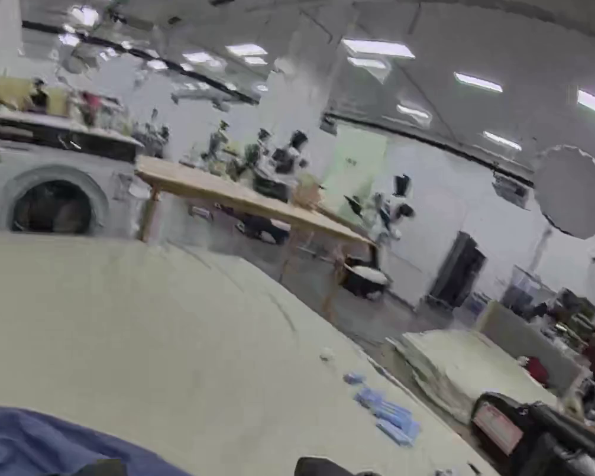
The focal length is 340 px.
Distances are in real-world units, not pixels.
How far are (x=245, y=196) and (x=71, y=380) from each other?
4.832ft

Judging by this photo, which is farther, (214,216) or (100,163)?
(214,216)

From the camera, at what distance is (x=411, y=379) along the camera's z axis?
144.3 cm

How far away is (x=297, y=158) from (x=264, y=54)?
4069 millimetres

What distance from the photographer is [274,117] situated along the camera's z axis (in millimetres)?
6563

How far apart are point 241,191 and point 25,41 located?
7.037 m

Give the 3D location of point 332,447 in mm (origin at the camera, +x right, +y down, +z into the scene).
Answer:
(70, 316, 455)

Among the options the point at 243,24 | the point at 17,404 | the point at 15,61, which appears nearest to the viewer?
the point at 17,404

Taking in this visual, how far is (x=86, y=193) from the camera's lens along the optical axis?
1105 mm

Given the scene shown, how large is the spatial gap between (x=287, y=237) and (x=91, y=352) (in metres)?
4.264

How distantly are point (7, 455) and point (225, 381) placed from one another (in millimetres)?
347

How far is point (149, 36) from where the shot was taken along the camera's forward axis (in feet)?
21.840

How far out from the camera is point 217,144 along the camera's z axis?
6.441 meters

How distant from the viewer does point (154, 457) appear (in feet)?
0.911

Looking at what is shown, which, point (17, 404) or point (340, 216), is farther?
point (340, 216)

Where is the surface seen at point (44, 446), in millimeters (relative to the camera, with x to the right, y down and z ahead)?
(-238, 197, 213)

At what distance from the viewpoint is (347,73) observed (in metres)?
7.120

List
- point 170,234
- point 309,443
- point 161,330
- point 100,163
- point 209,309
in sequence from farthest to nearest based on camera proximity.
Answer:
1. point 170,234
2. point 100,163
3. point 209,309
4. point 161,330
5. point 309,443

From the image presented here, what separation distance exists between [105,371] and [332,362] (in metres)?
0.517

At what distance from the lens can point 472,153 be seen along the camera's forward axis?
6918 mm

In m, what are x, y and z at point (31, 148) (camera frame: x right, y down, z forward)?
(-0.868, -0.365, 0.893)

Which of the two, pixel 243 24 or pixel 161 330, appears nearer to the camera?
pixel 161 330

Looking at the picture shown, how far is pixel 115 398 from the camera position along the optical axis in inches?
13.57
